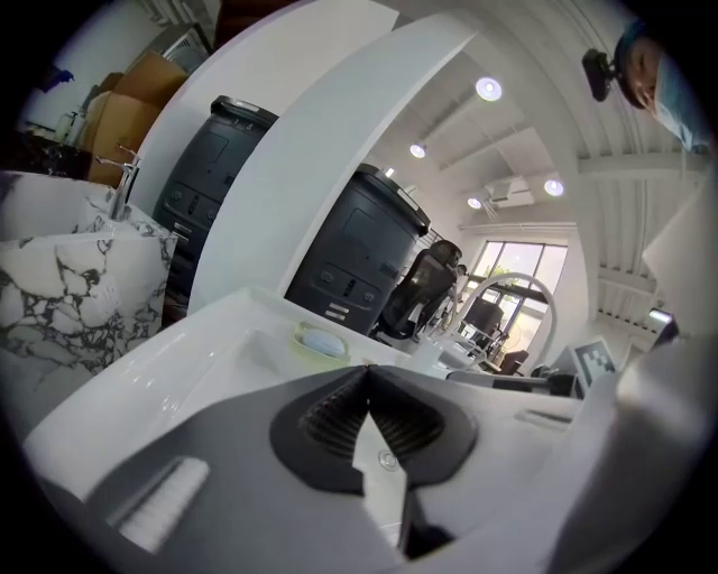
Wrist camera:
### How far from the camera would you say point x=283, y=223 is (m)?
0.34 meters

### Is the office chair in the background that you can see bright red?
No, it's black.

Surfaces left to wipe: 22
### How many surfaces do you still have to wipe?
22 surfaces

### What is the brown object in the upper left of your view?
It is an open cardboard box.

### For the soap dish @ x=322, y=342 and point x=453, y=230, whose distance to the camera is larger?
point x=453, y=230

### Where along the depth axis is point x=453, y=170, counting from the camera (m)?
5.03 meters

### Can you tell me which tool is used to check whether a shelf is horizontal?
A spirit level

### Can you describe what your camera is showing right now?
My gripper is over a white surface with a small dish on it, in a bright room with dark storage bins, a marble-patterned basin and a large window in the background.

